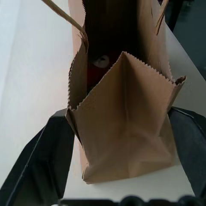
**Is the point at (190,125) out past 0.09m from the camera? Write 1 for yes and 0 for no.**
0

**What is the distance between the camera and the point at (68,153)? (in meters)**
The point at (68,153) sits about 0.080m away.

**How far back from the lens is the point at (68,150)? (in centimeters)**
Maybe 8.1cm.

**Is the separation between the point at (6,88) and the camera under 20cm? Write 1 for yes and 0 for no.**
0

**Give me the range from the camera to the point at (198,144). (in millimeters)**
The point at (198,144) sits about 67mm away.

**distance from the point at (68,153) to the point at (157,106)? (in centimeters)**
I get 5.4cm.

